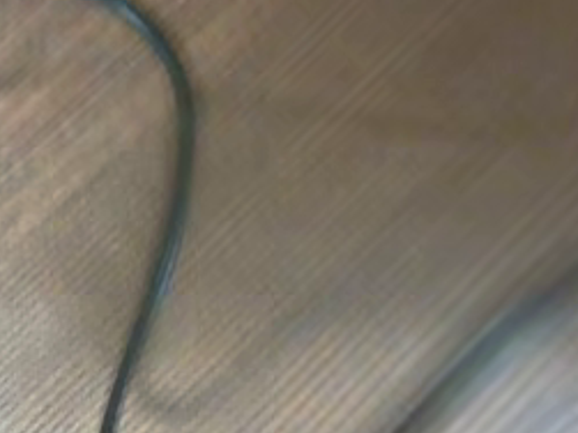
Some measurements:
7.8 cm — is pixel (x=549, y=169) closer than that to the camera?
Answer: Nope
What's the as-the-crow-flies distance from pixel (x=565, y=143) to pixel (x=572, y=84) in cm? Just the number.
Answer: 1.3
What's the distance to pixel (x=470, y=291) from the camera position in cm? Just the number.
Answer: 17.2
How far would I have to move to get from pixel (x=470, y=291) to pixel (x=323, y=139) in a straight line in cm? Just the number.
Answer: 4.6
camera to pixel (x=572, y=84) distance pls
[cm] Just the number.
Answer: 17.9
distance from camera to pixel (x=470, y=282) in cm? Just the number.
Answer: 17.2
